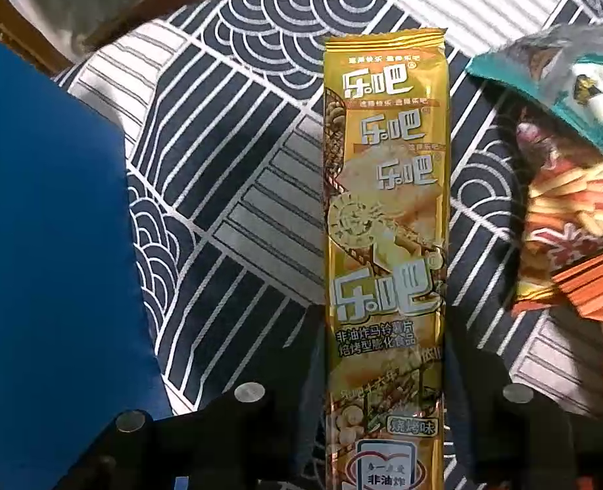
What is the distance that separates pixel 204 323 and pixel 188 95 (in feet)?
0.344

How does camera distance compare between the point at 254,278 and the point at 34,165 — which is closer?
the point at 34,165

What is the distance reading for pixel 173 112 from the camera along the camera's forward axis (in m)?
0.180

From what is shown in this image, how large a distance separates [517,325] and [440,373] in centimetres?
8.4

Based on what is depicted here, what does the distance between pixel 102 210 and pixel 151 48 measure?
0.089 meters

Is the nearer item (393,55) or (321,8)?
(393,55)

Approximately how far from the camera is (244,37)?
17.8cm

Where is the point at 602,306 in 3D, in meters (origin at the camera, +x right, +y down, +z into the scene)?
(0.086, 0.020, 0.092)

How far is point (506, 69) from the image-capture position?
0.145 meters

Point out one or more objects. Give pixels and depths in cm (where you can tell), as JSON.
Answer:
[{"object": "long gold pack", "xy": [385, 269], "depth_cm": 10.8}, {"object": "table", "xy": [225, 138], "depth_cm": 17.6}, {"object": "blue box", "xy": [28, 230]}]

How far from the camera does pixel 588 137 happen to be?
11.0cm

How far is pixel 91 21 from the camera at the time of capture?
48.9cm

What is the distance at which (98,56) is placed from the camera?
202 millimetres

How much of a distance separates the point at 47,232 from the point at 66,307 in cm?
2.7

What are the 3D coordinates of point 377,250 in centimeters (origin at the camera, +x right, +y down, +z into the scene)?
(2.1, 0.2, 10.9)

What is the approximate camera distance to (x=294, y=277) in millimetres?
167

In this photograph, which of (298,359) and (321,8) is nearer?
(298,359)

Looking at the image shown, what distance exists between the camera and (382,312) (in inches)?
4.22
